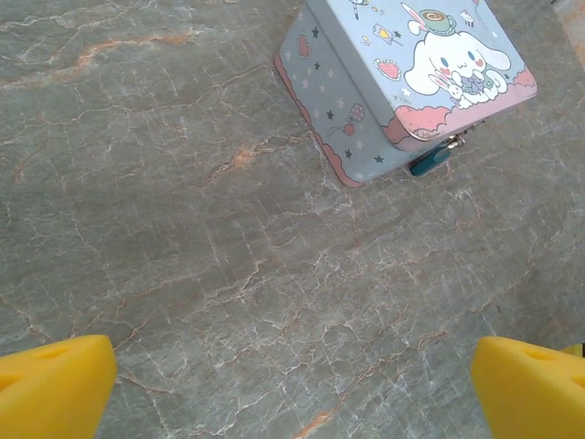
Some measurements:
Guess how far pixel 132,219 is from the lens. Round it.
Its depth is about 20 cm.
What's the front-to-back distance from pixel 252,48 to pixel 566,119, relative to the camera? Round it.
Just about 18 cm.
The tin at 366,101 or pixel 126,319, farther from camera?
The tin at 366,101 is deeper.
Can you tell how far pixel 369,85 is from the camera? Round it.
I'd say 21 cm.
How far from the camera would you say pixel 284,284 is? Round it.
22 cm.
Please report the distance between the lens and pixel 583,282. Round it.
Close to 35 cm.
what's the real distance the tin at 366,101 to pixel 583,282
Round it.
My estimate is 31 cm.
